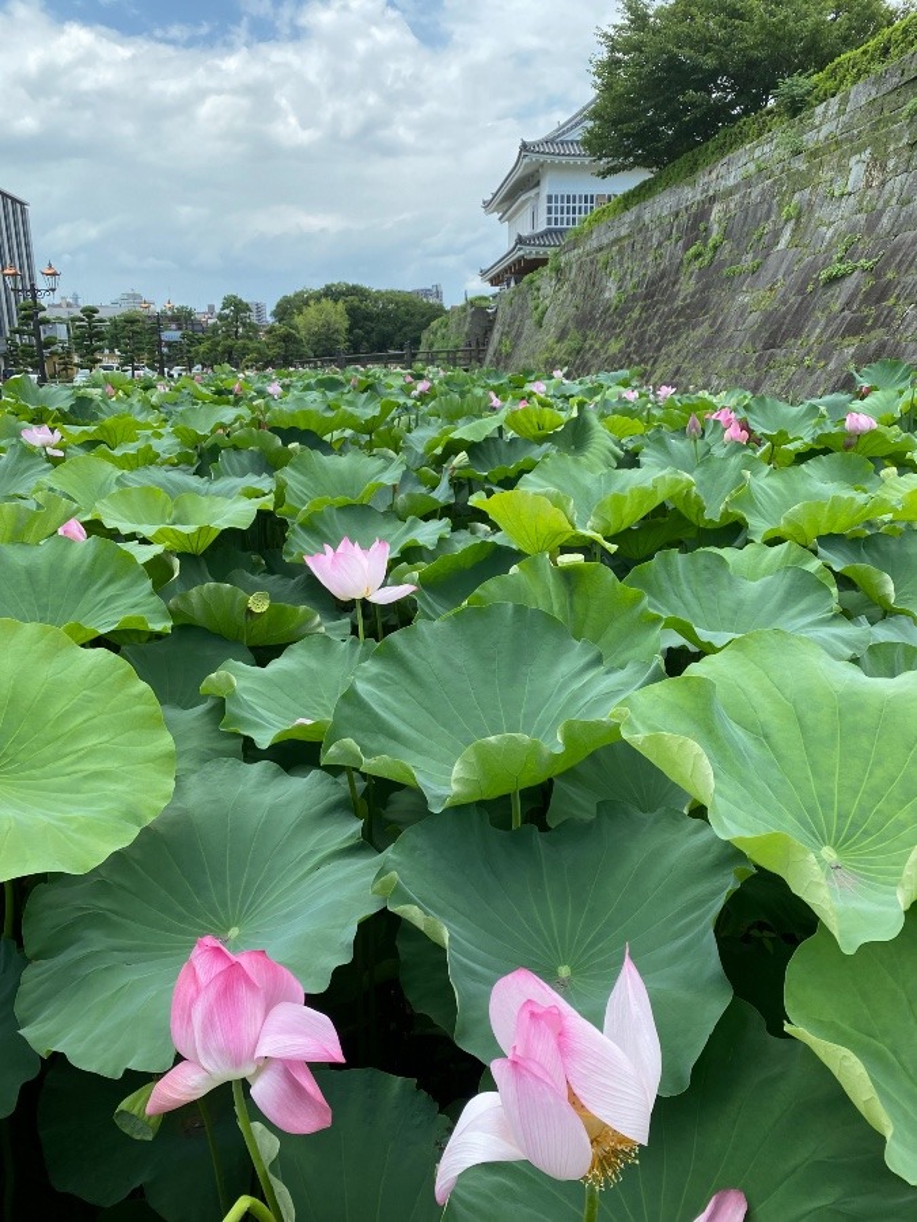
The real-world distance between the spot at (572, 799) and the pink lotus flower at (561, 1085) is approximately 10.5 in.
The distance between the camera and the pink petal at (635, 1025) comes out to 41.2 in.
The pink lotus flower at (561, 1085) is at a depth of 41.0 in.
